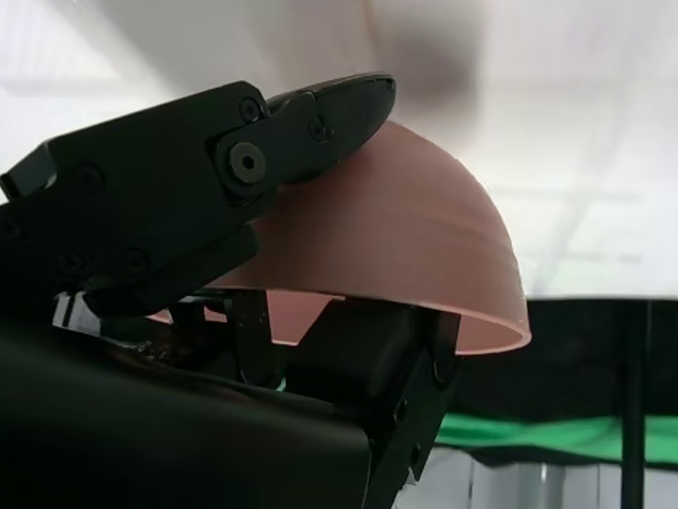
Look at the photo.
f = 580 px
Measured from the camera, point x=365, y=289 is 110 millimetres away.
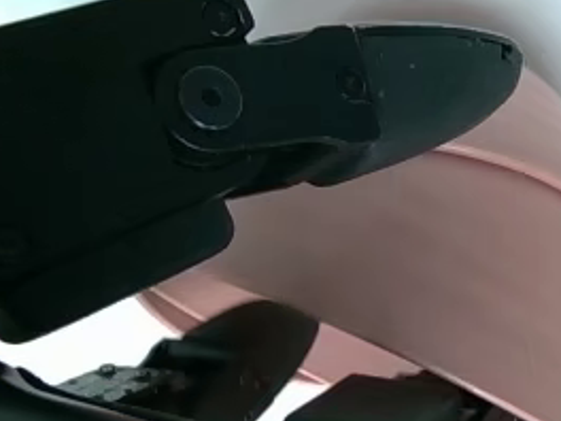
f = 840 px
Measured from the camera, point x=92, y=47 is 86 millimetres away.
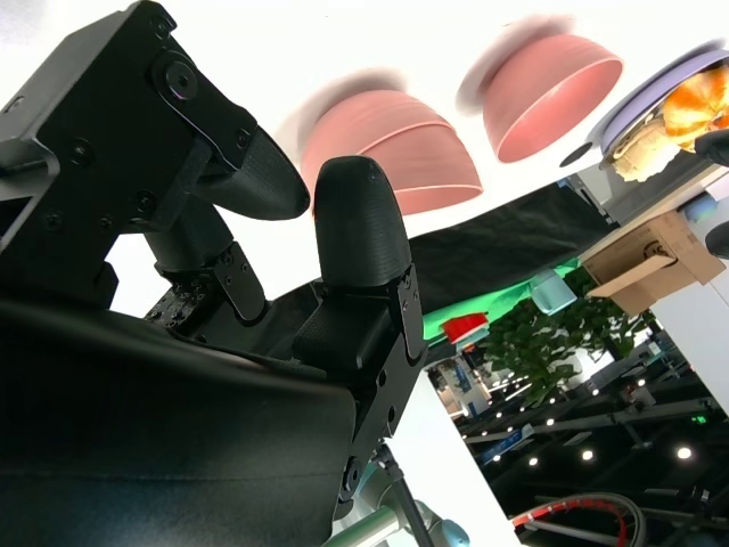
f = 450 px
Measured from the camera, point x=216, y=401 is 66 millimetres away.
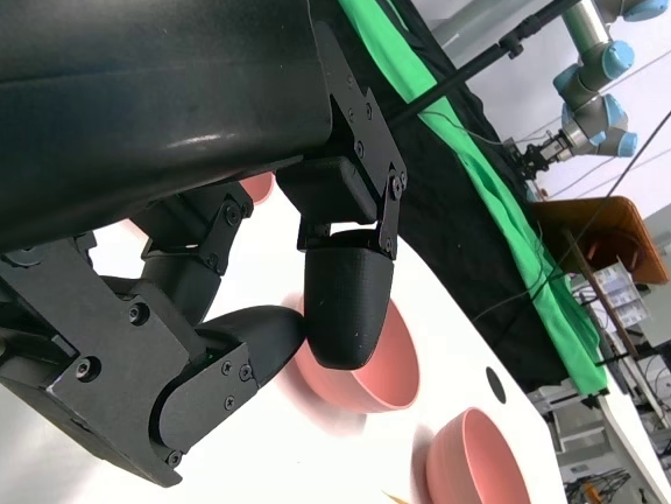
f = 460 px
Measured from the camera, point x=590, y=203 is 1087 millimetres away.
